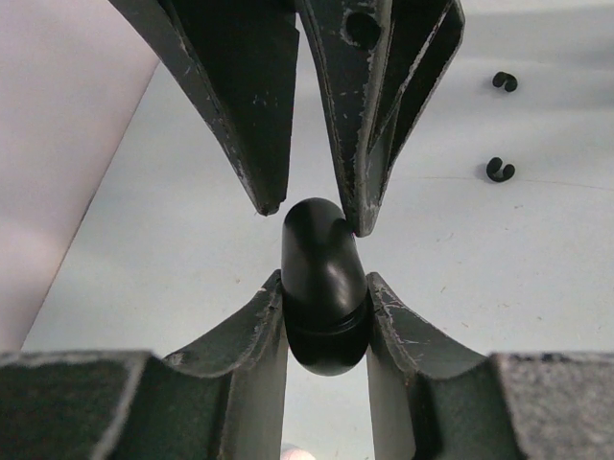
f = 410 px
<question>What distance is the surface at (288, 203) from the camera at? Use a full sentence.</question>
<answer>From the lens, the surface at (288, 203) is about 0.466 m away.</answer>
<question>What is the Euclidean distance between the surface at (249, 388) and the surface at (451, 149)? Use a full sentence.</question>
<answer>distance from the surface at (249, 388) to the surface at (451, 149) is roughly 0.418 m</answer>
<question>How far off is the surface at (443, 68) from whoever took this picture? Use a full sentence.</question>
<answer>The z-distance from the camera to the surface at (443, 68) is 0.139 m.</answer>
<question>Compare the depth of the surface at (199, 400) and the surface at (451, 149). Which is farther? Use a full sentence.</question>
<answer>Comparing the surface at (451, 149) and the surface at (199, 400), the more distant object is the surface at (451, 149).</answer>
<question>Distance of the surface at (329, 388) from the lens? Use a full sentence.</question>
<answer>The camera sees the surface at (329, 388) at a depth of 0.376 m.</answer>
